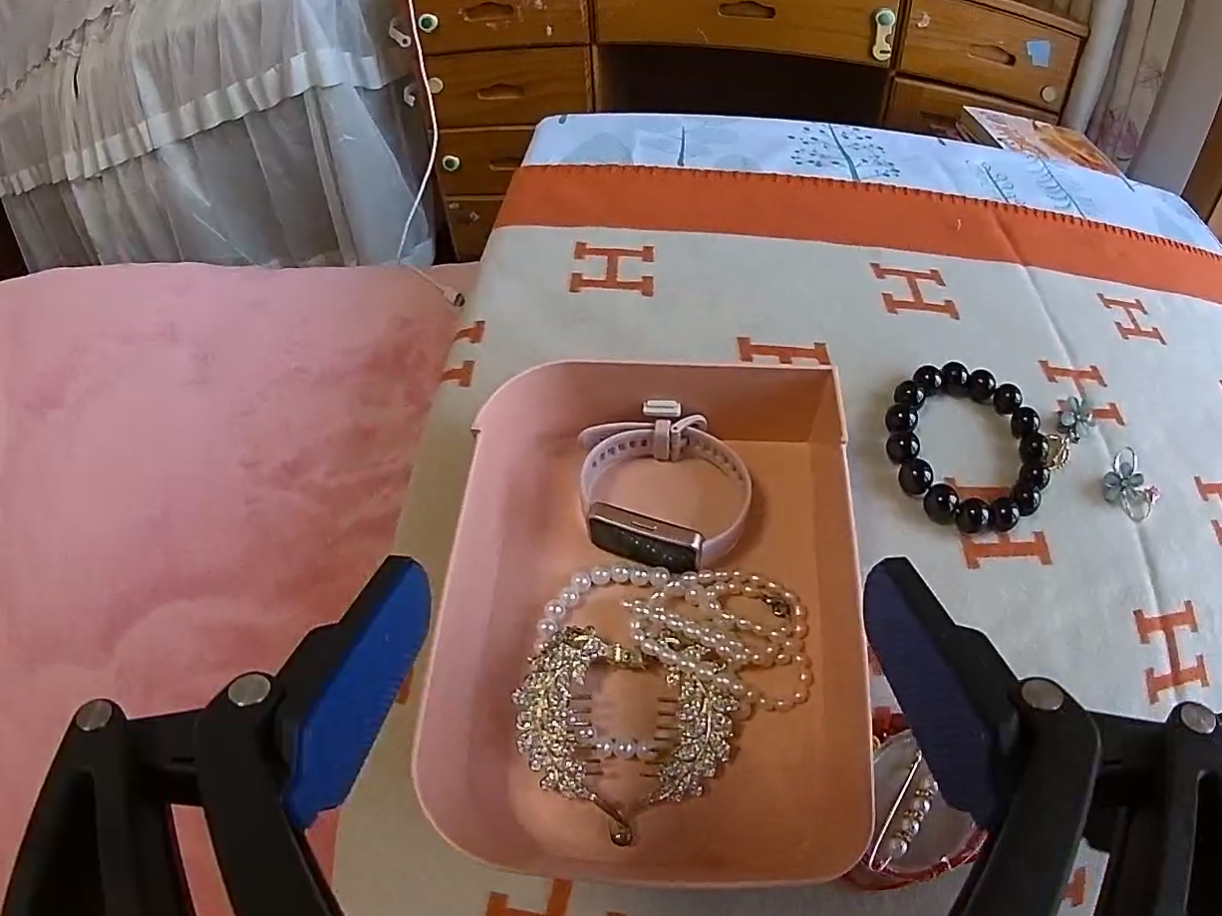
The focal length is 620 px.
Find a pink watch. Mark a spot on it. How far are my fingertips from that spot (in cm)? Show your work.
Where the fingertips would meet: at (638, 562), depth ~ 13.1 cm
Pink watch: at (668, 439), depth ~ 24.4 cm
Forward = object depth - fingertip depth = 24.4 - 13.1 = 11.3 cm
Right of the fingertips ~ 1.2 cm
Down from the fingertips ~ -2.0 cm
Straight-line distance = sqrt(forward**2 + right**2 + down**2) = sqrt(11.3**2 + 1.2**2 + (-2.0)**2) = 11.5 cm
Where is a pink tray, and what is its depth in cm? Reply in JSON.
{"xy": [789, 812], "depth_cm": 16.6}
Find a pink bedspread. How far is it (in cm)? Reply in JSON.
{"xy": [120, 483], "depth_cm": 40.2}
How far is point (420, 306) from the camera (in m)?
0.517
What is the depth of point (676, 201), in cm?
37.9
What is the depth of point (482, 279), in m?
0.335
